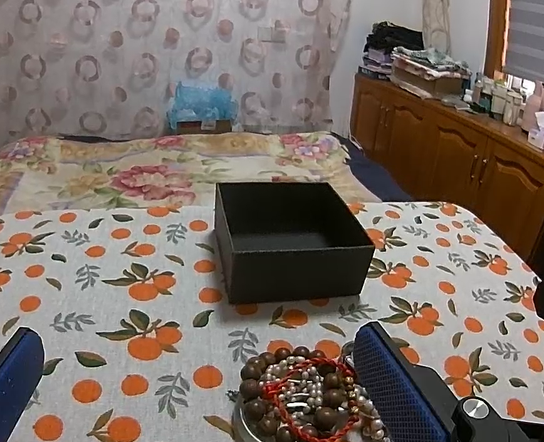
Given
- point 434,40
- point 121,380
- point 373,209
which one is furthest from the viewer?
point 434,40

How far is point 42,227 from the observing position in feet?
1.282

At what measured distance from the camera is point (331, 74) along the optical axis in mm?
2312

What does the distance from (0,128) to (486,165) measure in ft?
8.287

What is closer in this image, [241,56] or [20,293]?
[20,293]

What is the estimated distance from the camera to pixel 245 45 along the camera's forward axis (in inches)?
81.45

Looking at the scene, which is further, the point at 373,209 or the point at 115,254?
the point at 373,209

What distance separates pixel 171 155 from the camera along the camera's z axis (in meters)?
1.380

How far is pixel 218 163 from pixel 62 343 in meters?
1.152

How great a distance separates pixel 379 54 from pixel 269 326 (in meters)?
2.242

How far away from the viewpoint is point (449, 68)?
1689 mm

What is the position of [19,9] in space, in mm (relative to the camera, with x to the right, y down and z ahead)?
(-1312, -1178, 1532)

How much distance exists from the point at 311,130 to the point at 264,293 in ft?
6.948

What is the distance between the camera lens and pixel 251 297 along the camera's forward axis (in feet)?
1.081

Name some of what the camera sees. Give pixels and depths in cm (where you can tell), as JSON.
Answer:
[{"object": "orange-print tablecloth", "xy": [125, 332], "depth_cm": 28.3}, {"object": "bed", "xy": [175, 170], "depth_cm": 129.3}, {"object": "red cord bracelet", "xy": [294, 395]}]

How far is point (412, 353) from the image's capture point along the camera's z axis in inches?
11.88

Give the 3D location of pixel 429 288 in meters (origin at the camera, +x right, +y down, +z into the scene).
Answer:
(0.169, 0.069, 0.382)

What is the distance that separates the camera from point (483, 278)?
0.405m
